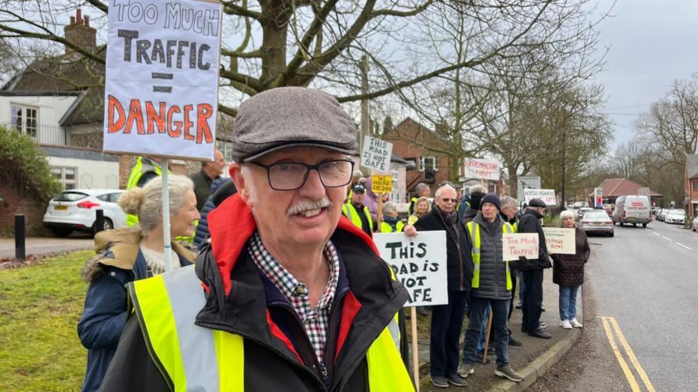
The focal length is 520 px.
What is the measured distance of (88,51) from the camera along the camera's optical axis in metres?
6.86

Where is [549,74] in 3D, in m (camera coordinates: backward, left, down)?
(-8.13, -3.15, -1.90)

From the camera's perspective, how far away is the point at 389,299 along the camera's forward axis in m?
1.65

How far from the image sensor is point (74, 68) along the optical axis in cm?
821

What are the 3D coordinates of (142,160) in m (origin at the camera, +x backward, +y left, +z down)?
(-4.41, 1.76, -0.30)

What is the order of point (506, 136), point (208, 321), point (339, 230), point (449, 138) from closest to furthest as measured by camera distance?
1. point (208, 321)
2. point (339, 230)
3. point (449, 138)
4. point (506, 136)

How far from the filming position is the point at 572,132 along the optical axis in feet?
69.7

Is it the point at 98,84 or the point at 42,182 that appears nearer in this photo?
the point at 98,84

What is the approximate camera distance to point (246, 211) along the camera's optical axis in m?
1.56

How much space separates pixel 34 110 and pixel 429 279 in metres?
27.2

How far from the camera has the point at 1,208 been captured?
17.5 metres

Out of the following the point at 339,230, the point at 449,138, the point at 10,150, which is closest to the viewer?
the point at 339,230

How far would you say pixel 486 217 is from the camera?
632 cm

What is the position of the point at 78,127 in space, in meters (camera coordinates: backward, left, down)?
(-27.42, 14.30, -3.64)

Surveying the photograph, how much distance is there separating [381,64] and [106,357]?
5.80m

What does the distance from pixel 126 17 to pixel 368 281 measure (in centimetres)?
254

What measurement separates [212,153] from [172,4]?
38.1 inches

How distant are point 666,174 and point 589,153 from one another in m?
49.9

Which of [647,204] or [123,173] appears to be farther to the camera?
[647,204]

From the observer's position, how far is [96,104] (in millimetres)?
9898

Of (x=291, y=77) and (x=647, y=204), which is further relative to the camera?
(x=647, y=204)

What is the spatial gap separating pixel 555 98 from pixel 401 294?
10.8 meters

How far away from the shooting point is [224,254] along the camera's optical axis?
144 centimetres
